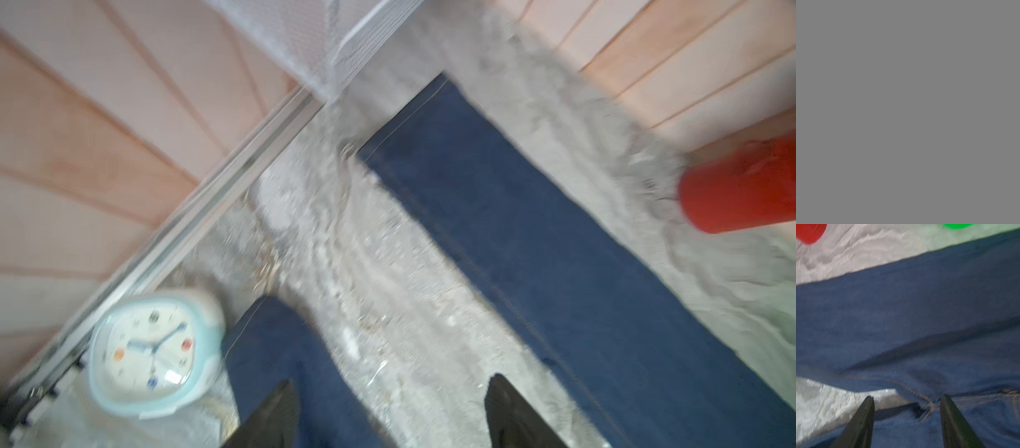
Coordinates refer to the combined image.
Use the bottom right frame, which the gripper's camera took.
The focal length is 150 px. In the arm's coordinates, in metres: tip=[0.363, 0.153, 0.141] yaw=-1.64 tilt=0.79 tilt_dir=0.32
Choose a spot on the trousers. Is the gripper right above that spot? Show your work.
Trousers: pixel (910, 304)
Where the gripper would land: (931, 382)
Offset right in the image ≈ -0.034 m
Offset up in the image ≈ 0.107 m
Image right, in the arm's axes = (cos(yaw), sin(yaw)) = (cos(-1.64), sin(-1.64)) = (-0.069, -0.998)
Image up, in the arm's axes = (-sin(yaw), cos(yaw)) = (0.998, -0.069)
Move = offset right * image right + offset up * image up = -0.034 * (-0.069, -0.998) + 0.107 * (0.998, -0.069) = (0.109, 0.027) m
Target = tip + move = (0.363, 0.153) + (0.109, 0.027) = (0.472, 0.180) m
Length of the move = sqrt(0.109^2 + 0.027^2) = 0.112 m
Lined up (within 0.02 m)? 0.112 >= 0.02, so no
